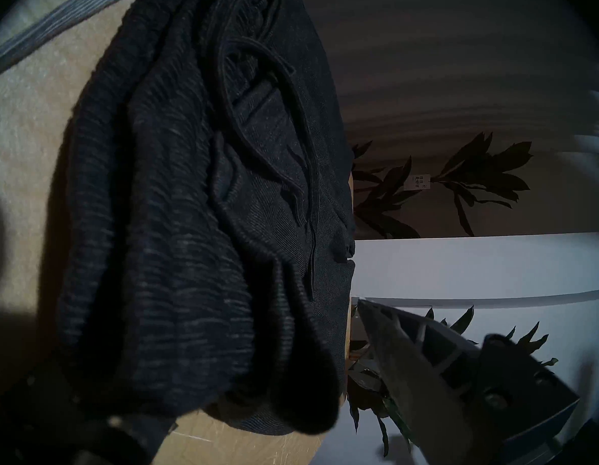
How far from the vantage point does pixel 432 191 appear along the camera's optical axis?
4.067ft

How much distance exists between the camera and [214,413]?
11.7cm

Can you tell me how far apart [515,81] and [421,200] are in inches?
26.98

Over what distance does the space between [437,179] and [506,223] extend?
44.8 centimetres

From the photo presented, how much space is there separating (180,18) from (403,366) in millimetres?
149

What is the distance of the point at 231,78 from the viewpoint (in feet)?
0.335

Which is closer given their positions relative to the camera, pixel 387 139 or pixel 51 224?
pixel 51 224

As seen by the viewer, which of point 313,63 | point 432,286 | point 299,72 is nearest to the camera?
point 299,72

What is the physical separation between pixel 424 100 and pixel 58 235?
1.277 m

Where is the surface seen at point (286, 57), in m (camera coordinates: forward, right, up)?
(0.175, -0.010, 0.132)

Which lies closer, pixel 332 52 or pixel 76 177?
pixel 76 177

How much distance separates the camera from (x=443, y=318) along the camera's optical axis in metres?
1.153

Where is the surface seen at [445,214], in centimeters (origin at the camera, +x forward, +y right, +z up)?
(121.2, 74.4, 9.3)

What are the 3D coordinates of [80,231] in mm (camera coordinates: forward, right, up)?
(50, -51, 0)

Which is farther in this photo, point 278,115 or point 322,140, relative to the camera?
point 322,140

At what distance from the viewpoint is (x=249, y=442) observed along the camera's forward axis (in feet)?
0.481

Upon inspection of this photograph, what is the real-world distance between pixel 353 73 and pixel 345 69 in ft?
0.122

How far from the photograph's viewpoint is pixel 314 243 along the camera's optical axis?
24.0cm

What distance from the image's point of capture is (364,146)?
1245mm

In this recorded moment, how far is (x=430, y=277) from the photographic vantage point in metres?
0.791

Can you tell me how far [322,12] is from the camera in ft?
2.326

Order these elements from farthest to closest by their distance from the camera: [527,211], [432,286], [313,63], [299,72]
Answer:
[527,211] → [432,286] → [313,63] → [299,72]

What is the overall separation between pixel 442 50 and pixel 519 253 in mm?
758
